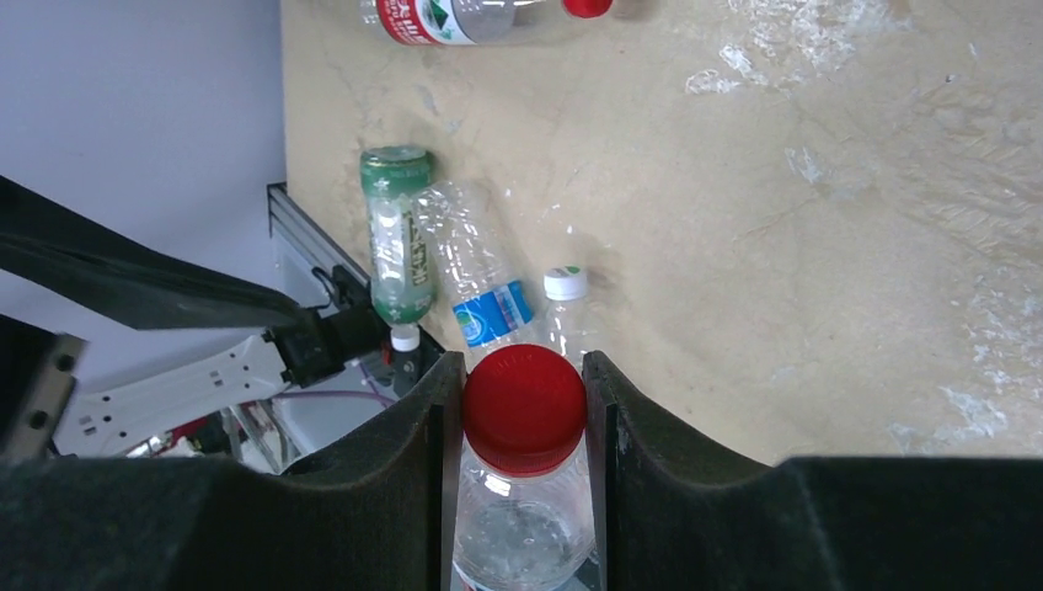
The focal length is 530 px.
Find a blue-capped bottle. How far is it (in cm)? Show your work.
Position in the image: (483, 292)
Opposite edges: (440, 278), (505, 255)
Size in the image = √((505 − 440)² + (278 − 255)²) = 69 px
Physical size ≈ 6.2 cm
Distance from the camera = focal length × physical size ÷ size in the image = 530 × 6.2 ÷ 69 = 47.6 cm
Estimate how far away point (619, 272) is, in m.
0.41
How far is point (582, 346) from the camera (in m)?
0.43
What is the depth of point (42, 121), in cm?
56.0
